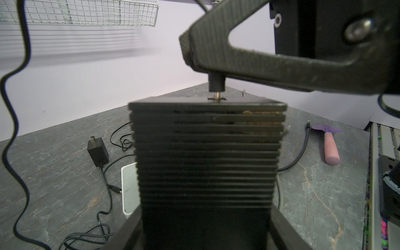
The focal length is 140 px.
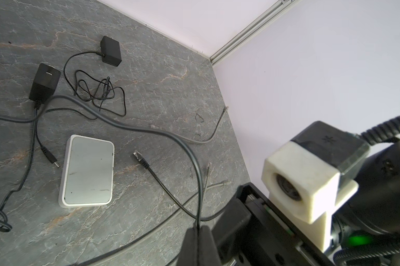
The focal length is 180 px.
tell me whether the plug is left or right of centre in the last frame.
left
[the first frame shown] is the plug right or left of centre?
left
